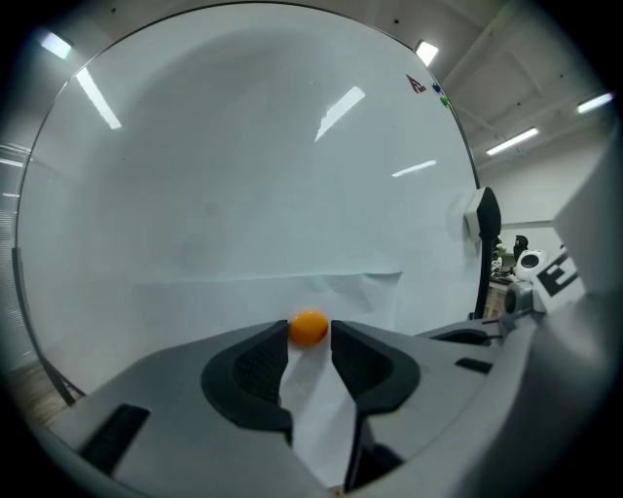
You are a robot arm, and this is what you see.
i need the depth for the magnet at column 308, row 327
(in m)
0.120 meters
Work out how far the spot at pixel column 367, row 166 is from the camera's viewpoint. (in m)
0.119 meters
Compute the depth of the paper at column 322, row 292 in camera coordinates. (in m)
0.124 meters
If you measured straight from the spot at pixel column 222, row 124 to the magnet at column 308, row 327 with a ruler, what would you get, in m?
0.187 meters
Tell me if the spot at pixel column 319, row 346 is beyond 0.08 meters from the camera.
yes
How far do you reckon the spot at pixel column 294, row 142 is from the paper at column 322, row 292, in m?
0.127 meters
quick check: the spot at pixel column 189, row 303 or the spot at pixel column 326, row 322 closer to cam?
the spot at pixel column 189, row 303
Estimate the camera's range to the spot at pixel column 291, row 115. (in m)
0.101 meters
